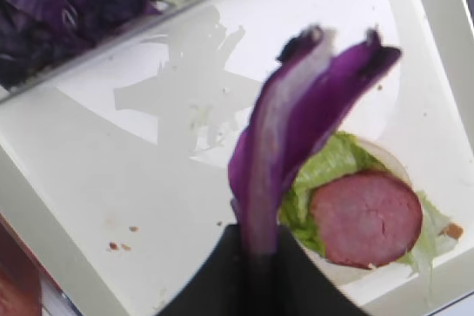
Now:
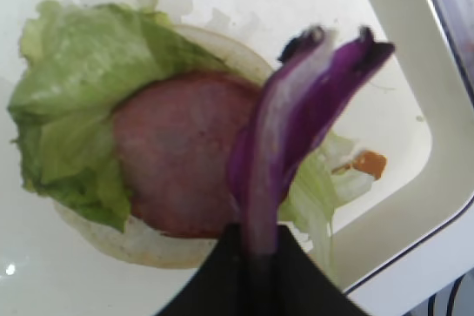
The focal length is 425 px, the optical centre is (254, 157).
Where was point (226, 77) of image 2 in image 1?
[387, 175]
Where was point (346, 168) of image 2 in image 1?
[442, 233]
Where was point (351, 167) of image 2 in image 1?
[445, 233]
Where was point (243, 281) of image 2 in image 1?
on the gripper
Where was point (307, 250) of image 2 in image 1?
[400, 284]
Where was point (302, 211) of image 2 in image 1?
[415, 258]
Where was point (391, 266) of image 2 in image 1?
[454, 304]
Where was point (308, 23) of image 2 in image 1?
[426, 140]
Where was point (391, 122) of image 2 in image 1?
[469, 205]
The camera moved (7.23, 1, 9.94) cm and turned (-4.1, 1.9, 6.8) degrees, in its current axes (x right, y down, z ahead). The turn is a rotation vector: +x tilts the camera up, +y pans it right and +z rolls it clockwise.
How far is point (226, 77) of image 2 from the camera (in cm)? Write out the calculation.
Match in image 1: (387, 175)
Lens distortion: small
Without the rotation = (387, 175) rotated by (4.1, -1.9, -6.8) degrees = (371, 130)
Parallax in x = 371 - 226 = 145 px
Pixels from centre = 371 - 254 = 117 px
Depth = (focal length * move right - pixels from centre * move ahead) / parallax = (425 * 7.23 - 117 * 9.94) / 145 = (3072.75 - 1162.98) / 145 = 1909.77 / 145 = 13.2 cm
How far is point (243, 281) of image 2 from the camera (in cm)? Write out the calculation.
Match in image 1: it moves with the camera, so can't triangulate
Depth ≈ 9.5 cm
